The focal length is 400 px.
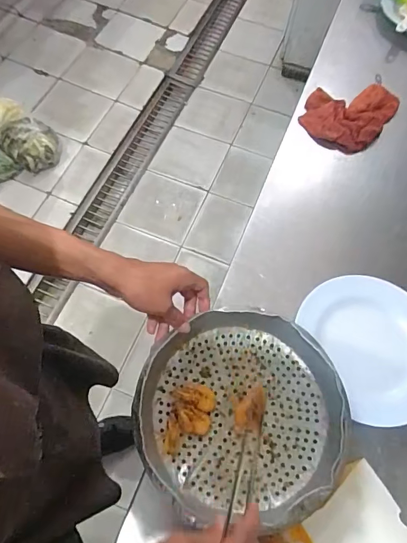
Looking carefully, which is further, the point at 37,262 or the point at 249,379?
the point at 249,379

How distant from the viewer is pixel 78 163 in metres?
1.784

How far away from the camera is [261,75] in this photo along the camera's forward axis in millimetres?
2149

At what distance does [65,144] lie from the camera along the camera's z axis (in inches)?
69.92

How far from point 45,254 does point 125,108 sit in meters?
1.737

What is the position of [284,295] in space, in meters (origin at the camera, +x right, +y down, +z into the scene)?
(0.140, 0.042, 0.700)

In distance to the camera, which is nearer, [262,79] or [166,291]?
[166,291]

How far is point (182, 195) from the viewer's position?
5.875ft

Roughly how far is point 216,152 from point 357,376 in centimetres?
150.0

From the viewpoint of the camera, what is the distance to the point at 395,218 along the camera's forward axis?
0.749 metres

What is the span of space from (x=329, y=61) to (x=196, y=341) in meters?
0.753

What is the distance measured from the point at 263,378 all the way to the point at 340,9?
0.961m

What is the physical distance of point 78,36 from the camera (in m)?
2.145

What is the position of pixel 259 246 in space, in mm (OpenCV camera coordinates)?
(98, -44, 706)

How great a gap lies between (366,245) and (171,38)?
1.906 meters

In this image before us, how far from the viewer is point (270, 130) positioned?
1937 mm

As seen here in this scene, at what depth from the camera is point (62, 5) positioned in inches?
85.09

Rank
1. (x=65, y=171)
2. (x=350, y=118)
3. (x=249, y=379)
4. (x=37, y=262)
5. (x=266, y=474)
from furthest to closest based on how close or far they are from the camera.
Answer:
1. (x=65, y=171)
2. (x=350, y=118)
3. (x=249, y=379)
4. (x=266, y=474)
5. (x=37, y=262)

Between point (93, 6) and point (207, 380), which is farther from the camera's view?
point (93, 6)

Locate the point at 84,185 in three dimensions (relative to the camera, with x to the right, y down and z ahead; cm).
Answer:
(-52.3, -37.9, 177.0)

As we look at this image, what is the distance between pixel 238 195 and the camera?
1.766 meters

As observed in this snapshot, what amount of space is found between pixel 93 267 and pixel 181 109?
5.684 feet

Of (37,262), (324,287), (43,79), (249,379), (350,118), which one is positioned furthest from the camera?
(43,79)
